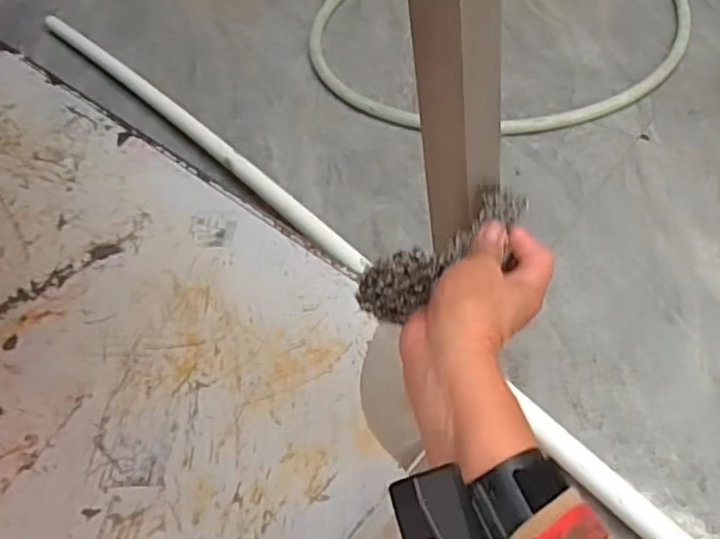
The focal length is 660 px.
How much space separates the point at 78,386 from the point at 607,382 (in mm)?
597

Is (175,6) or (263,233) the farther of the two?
(175,6)

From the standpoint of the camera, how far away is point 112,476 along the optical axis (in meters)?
0.641

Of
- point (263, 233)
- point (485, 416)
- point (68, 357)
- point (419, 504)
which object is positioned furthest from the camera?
point (263, 233)

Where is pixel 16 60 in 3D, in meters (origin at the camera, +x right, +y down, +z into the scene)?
(-0.573, -0.356, 1.162)

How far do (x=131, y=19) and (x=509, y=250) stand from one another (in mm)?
1506

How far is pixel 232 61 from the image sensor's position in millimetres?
1459

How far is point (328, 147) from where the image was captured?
121.2 cm

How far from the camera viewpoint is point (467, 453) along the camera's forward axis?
35.0 centimetres

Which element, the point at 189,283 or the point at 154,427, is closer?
the point at 154,427

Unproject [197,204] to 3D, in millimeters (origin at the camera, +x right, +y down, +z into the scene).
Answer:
(-199, -83, 848)

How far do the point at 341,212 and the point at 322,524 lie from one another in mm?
601

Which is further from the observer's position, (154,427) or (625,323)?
(625,323)

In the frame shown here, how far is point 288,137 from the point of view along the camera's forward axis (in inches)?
49.00

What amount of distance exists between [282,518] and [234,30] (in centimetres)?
125.7

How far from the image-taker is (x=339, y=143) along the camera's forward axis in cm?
121.6

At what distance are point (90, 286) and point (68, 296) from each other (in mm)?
23

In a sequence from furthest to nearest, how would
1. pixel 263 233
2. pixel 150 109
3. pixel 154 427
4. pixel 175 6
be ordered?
pixel 175 6 > pixel 150 109 > pixel 263 233 > pixel 154 427

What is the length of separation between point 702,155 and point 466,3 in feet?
2.942

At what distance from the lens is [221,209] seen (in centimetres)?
83.6

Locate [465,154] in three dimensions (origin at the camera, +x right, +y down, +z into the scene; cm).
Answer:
(6.6, -7.3, 40.4)

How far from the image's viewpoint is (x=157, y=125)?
1285 mm

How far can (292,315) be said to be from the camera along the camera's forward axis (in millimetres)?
721
